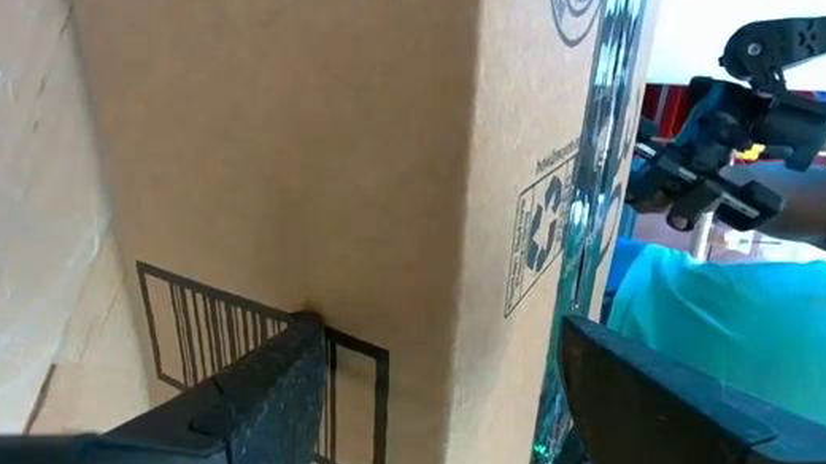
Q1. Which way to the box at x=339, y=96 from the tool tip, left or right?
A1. left

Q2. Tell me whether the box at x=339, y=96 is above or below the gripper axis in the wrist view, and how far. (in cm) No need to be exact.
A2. 5 cm up

